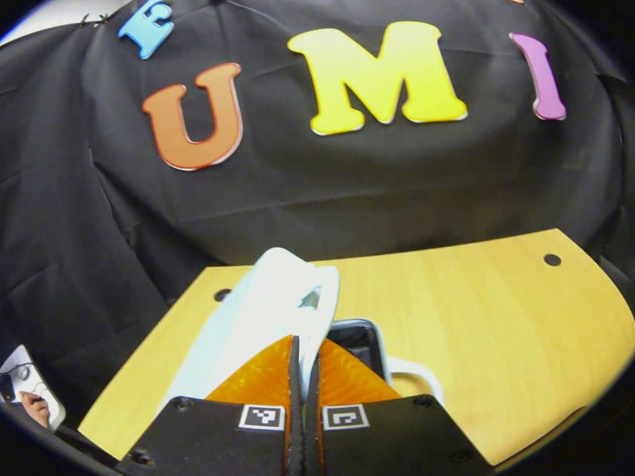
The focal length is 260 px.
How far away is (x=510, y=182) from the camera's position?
477 mm

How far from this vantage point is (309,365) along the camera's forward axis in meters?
0.105

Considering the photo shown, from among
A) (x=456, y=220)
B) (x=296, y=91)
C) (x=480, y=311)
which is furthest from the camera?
(x=456, y=220)

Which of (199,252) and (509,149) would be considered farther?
(199,252)

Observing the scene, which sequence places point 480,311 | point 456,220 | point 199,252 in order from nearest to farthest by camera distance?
point 480,311, point 456,220, point 199,252

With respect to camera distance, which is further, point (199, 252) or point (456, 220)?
point (199, 252)

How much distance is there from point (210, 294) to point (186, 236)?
0.214 metres

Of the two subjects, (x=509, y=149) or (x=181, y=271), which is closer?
(x=509, y=149)

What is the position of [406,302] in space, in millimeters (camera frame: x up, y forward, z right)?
(-144, 460, 174)

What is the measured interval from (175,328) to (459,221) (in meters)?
0.728

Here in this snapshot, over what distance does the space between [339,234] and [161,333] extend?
1.663ft

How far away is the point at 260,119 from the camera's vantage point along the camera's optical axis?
1.659 ft

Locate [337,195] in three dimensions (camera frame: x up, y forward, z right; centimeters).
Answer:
(10.9, 56.2, 4.5)

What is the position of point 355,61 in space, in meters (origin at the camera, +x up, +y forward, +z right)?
(0.423, 0.410, 0.086)

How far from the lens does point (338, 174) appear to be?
540mm

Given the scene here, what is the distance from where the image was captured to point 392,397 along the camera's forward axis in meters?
0.075

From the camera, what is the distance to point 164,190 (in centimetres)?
61.3

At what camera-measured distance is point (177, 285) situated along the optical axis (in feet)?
2.536

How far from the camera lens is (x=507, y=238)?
1.809ft

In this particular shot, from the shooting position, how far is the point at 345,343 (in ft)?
1.207

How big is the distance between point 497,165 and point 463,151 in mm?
103

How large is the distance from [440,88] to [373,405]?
1.954 ft

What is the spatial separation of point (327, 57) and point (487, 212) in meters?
0.553
